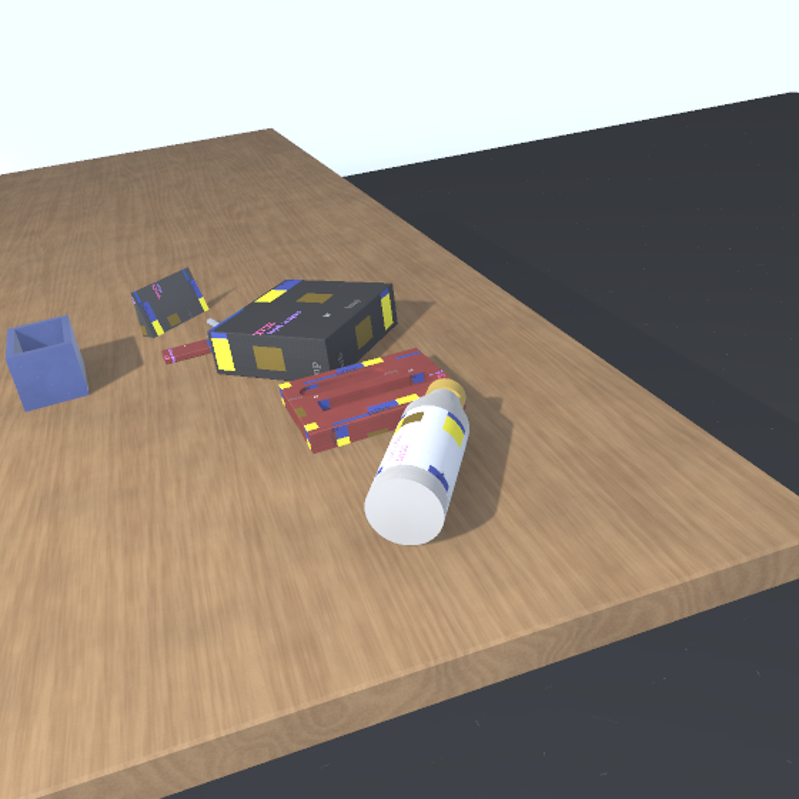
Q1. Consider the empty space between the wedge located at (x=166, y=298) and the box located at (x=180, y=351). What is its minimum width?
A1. 5.8 cm

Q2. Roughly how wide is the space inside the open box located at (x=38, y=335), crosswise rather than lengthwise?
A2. 4.4 cm

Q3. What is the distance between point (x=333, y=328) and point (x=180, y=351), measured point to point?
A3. 18.8 cm

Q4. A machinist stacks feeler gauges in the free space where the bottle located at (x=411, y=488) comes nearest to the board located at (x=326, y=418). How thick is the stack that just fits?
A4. 0.8 cm

